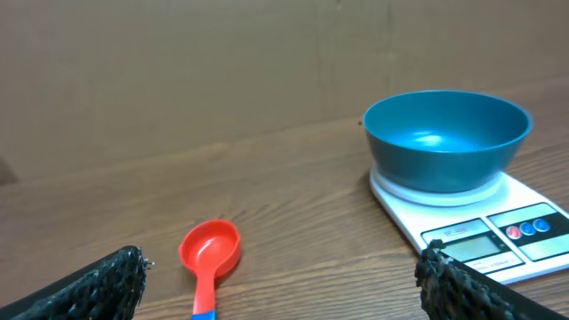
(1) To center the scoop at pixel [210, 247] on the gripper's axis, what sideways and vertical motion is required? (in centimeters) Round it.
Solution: Left 9 centimeters, down 16 centimeters
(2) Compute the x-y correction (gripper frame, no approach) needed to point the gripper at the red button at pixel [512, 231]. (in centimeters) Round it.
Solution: Right 22 centimeters, down 11 centimeters
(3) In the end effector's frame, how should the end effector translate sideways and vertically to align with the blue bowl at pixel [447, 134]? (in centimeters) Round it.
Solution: Right 22 centimeters, down 7 centimeters
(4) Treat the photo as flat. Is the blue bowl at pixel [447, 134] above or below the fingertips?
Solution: Above
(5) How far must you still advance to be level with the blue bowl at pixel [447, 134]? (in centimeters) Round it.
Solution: Roughly 29 centimeters
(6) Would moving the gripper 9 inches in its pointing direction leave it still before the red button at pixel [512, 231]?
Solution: No
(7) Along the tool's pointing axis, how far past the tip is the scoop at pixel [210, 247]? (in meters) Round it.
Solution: Roughly 0.18 meters
